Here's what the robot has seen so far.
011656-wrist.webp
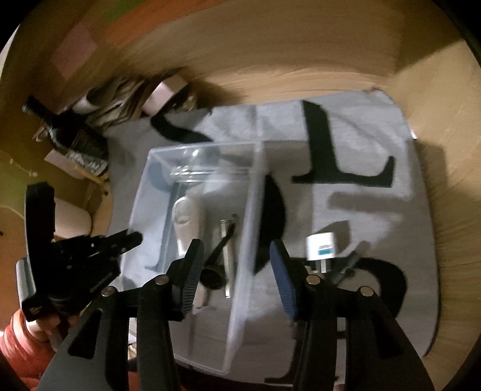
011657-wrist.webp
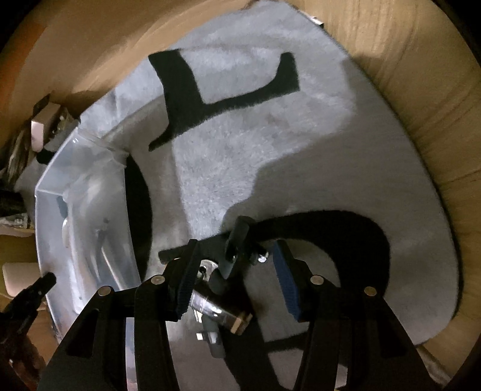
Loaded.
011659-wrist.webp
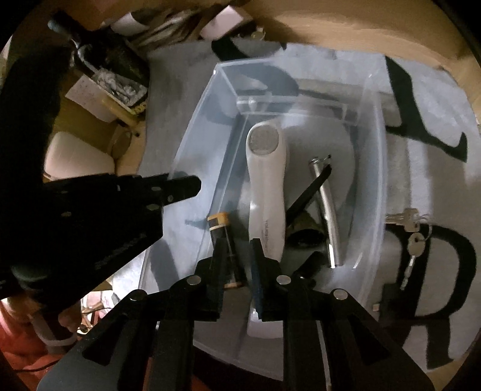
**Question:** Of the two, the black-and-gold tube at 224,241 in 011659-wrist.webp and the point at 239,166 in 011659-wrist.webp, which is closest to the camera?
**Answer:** The black-and-gold tube at 224,241 in 011659-wrist.webp

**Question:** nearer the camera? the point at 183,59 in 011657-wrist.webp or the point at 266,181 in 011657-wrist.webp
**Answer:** The point at 266,181 in 011657-wrist.webp

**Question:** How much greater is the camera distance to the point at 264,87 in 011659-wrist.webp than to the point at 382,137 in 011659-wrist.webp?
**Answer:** 9.1 cm

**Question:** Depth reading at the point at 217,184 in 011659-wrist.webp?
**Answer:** 21.3 cm

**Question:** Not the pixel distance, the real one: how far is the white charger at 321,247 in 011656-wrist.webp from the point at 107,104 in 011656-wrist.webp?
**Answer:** 41.9 cm

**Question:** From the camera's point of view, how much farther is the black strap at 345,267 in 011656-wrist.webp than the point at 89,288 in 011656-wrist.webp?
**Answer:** 7.0 cm

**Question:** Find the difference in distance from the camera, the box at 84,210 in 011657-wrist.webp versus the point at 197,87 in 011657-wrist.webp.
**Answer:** 3.2 cm

